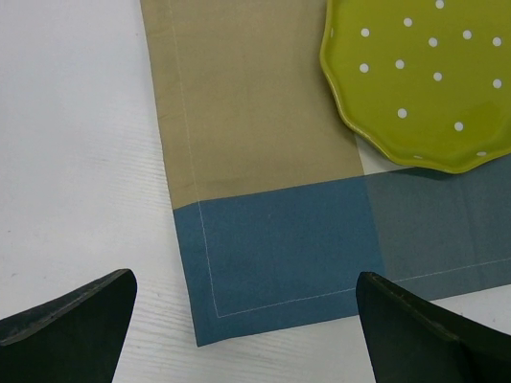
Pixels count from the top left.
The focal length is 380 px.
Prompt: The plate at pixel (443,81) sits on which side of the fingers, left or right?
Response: right

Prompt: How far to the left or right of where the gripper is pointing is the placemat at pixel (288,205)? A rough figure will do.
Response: right by 27 millimeters

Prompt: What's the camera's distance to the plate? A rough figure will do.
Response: 302 millimeters

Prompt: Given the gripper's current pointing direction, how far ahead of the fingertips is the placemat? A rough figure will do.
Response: 126 millimeters

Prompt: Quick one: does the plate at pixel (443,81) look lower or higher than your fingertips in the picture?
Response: higher

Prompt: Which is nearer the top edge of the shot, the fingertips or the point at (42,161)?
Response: the point at (42,161)

